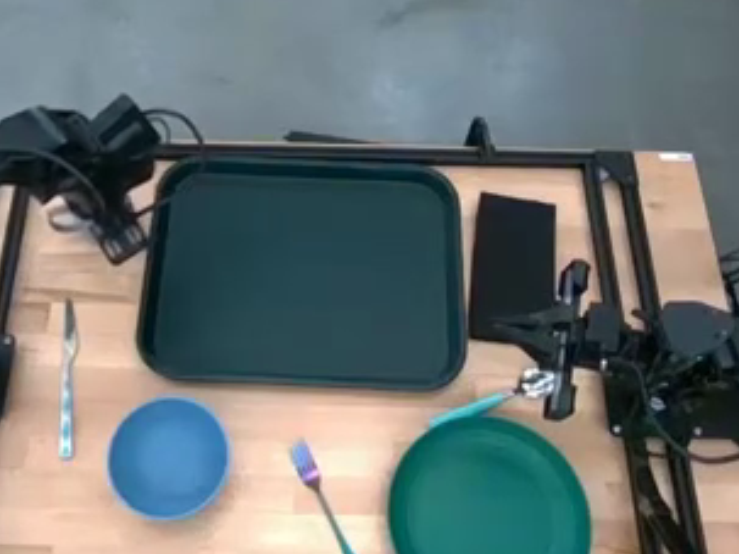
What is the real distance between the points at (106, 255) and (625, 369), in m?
0.617
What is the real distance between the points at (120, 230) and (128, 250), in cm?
2.6
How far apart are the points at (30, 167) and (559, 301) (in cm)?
58.6
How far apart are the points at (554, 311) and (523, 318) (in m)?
0.035
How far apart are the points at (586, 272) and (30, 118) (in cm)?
62.6
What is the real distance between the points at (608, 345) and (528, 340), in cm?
9.5
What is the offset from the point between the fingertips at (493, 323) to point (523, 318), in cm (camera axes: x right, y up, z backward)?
3.1, 0.6, 1.0
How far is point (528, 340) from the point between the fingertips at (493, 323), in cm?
4.3
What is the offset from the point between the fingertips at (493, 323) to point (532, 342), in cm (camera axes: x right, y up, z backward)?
3.8, -2.1, 2.2
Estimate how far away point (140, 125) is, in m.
0.858
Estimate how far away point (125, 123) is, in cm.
85.2
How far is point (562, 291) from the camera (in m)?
0.932
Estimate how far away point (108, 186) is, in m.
0.910
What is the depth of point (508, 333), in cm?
88.2
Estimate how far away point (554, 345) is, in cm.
85.6
